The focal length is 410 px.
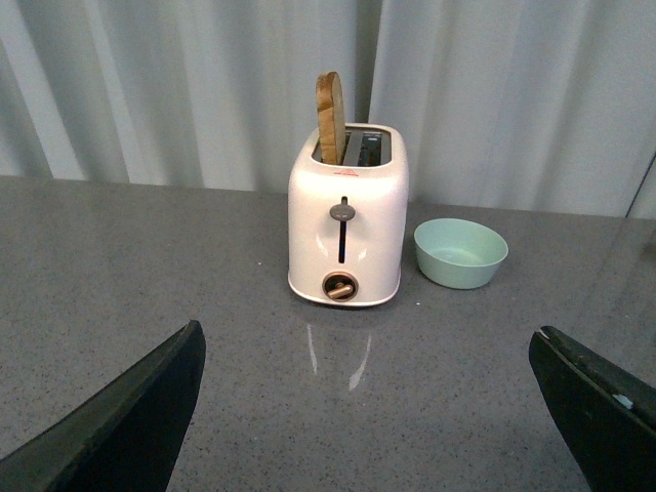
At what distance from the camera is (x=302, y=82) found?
63.2 centimetres

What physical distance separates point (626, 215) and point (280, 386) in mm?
679

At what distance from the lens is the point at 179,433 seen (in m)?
0.089

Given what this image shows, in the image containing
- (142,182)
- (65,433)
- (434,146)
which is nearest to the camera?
(65,433)

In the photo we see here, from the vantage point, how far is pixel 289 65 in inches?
24.70

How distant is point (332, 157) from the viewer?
451 millimetres

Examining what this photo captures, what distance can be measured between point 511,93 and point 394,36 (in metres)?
0.203

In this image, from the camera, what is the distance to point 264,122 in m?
0.706

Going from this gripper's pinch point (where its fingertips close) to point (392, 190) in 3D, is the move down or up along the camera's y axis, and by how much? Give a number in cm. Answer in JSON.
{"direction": "up", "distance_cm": 8.1}

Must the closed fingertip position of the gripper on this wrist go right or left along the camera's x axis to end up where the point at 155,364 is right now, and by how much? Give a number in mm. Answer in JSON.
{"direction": "left", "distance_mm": 43}

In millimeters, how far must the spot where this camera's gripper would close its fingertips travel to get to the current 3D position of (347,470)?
258

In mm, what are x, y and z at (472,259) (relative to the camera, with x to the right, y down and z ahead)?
(201, 11, 569)

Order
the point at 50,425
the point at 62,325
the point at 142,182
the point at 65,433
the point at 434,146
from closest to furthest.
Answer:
the point at 65,433 < the point at 50,425 < the point at 62,325 < the point at 434,146 < the point at 142,182

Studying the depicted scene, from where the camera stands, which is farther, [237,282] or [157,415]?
[237,282]

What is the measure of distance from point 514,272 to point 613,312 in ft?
0.398

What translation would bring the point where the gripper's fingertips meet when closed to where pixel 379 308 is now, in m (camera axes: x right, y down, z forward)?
(0.053, 0.045, 0.381)

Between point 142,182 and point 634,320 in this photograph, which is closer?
point 634,320

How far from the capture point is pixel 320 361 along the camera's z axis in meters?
0.409

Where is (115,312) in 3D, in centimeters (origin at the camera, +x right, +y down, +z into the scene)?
(-24.4, 6.9, 46.7)

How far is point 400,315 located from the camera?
47.2 centimetres

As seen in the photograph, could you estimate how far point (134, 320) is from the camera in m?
0.455

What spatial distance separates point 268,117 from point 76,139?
365 millimetres

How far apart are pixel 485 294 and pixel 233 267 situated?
32.8cm

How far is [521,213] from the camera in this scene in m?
0.721

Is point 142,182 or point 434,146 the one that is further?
point 142,182

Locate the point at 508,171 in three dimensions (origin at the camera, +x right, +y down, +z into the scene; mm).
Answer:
(310, -137, 696)

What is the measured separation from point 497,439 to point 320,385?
15.8 centimetres
